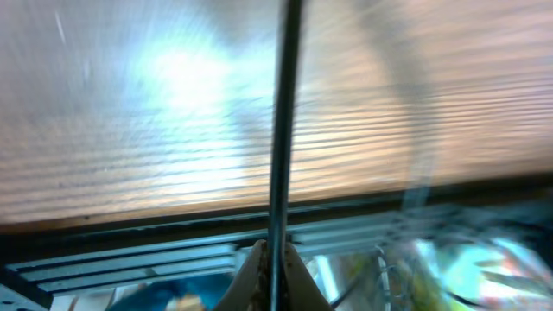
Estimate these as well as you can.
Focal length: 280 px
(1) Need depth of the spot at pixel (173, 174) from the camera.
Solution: Approximately 0.155 m.
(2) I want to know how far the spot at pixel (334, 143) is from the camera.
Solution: Approximately 0.159 m.
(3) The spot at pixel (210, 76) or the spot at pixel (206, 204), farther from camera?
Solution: The spot at pixel (206, 204).
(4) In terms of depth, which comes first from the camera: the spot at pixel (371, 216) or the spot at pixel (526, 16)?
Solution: The spot at pixel (526, 16).
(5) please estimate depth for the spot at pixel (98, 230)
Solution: Approximately 0.174 m.
